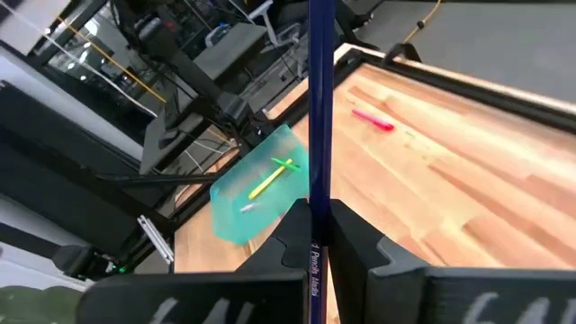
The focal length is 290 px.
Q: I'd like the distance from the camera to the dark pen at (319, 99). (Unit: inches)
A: 3.4 in
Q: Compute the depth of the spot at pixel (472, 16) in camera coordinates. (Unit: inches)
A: 81.5 in
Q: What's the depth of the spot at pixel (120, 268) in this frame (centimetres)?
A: 88.7 cm
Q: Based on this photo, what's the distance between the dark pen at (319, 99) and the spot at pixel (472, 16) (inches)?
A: 101.0 in
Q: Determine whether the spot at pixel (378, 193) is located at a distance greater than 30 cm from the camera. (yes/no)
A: Yes
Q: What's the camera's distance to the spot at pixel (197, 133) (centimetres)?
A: 120.3 cm
